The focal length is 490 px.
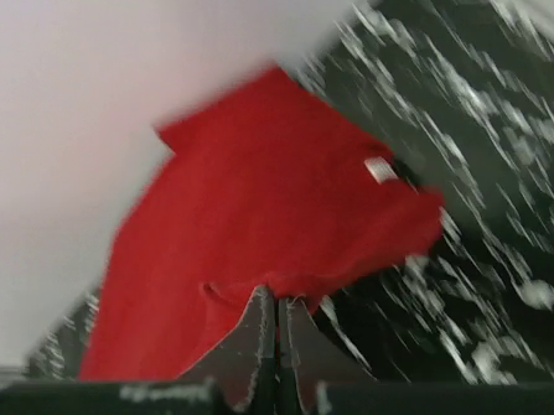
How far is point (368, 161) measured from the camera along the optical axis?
0.57m

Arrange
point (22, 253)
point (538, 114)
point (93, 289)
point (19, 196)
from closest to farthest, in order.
point (538, 114), point (19, 196), point (22, 253), point (93, 289)

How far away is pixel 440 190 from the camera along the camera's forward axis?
1.803ft

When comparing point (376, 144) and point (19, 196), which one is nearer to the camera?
point (376, 144)

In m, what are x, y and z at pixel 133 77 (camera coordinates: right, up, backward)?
(-0.192, 0.173, -0.658)

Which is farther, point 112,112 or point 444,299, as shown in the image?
point 112,112

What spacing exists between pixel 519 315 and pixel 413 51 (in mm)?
352

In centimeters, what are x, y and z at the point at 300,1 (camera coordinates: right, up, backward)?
(3.2, 28.0, -67.7)

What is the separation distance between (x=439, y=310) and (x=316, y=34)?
44.1 centimetres

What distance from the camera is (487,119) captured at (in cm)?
53.8

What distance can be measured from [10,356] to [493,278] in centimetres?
99.5

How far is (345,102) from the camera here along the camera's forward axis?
0.68m

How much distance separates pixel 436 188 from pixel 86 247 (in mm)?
619

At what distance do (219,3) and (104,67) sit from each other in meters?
0.17

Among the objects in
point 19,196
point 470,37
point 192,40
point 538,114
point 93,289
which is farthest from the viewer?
point 93,289

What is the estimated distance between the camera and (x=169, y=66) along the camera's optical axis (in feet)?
2.19

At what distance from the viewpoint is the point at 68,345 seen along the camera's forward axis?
947mm

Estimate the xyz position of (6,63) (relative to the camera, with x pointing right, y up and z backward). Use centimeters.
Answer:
(-31.6, 16.8, -57.6)

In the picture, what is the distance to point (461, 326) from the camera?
1.615 feet

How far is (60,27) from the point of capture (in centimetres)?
57.2

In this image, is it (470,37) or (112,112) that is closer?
(470,37)

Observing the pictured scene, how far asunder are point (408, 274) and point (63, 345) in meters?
0.74

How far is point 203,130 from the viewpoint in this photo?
712mm
